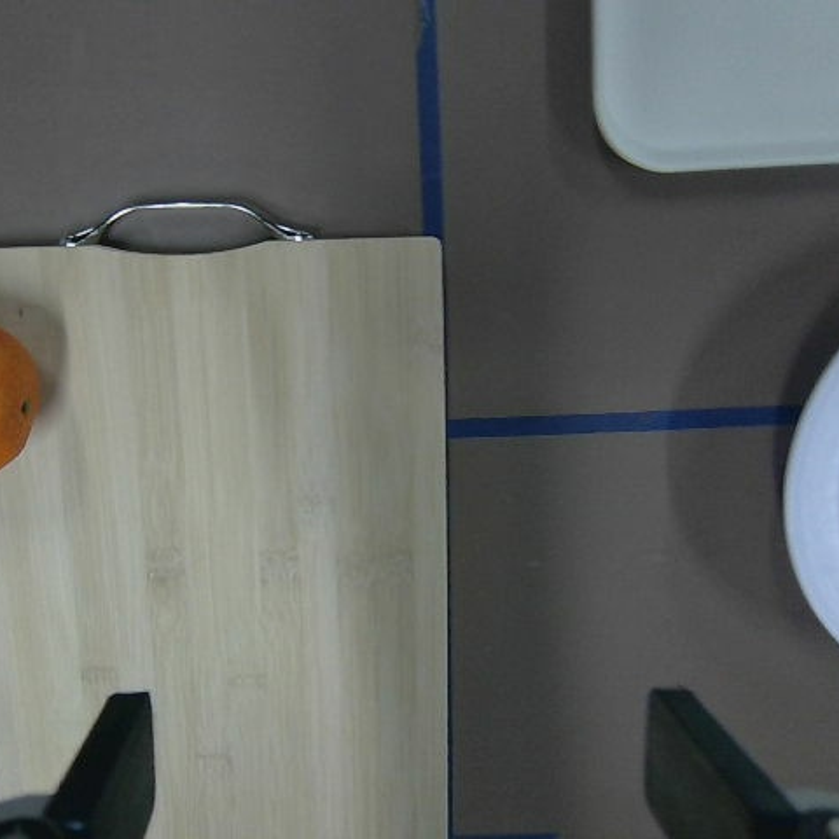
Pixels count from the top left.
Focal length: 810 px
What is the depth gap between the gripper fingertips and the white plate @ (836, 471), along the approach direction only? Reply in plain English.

Close to 0.223 m.

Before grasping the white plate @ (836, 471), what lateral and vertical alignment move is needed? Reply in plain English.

The move is 0.227 m right and 0.011 m up.

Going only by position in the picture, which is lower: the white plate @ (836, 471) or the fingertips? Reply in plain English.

In the picture, the fingertips appear lower than the white plate @ (836, 471).

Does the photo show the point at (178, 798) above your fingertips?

No.

